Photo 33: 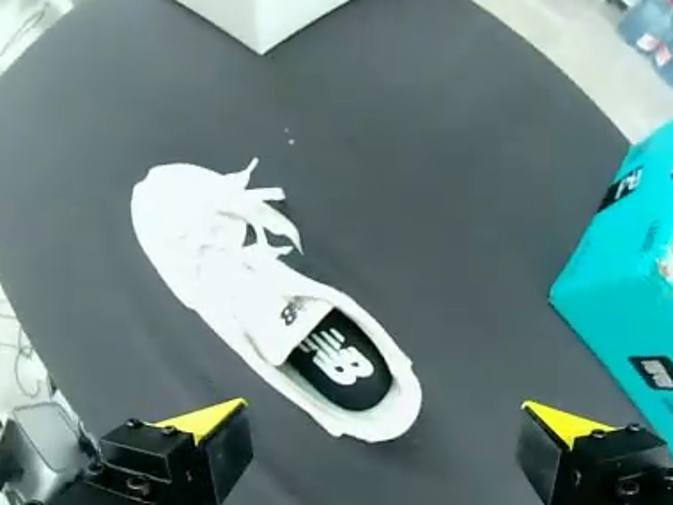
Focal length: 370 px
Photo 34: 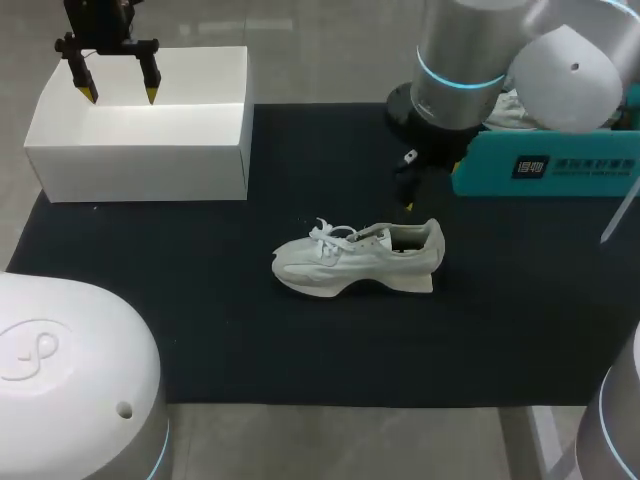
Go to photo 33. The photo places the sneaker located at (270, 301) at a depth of 0.233 metres.
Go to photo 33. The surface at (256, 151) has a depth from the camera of 0.354 metres.
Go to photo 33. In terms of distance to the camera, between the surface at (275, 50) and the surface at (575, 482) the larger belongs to the surface at (275, 50).
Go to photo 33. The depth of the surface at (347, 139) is 0.361 metres.
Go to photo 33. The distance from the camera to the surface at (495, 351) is 0.318 metres.
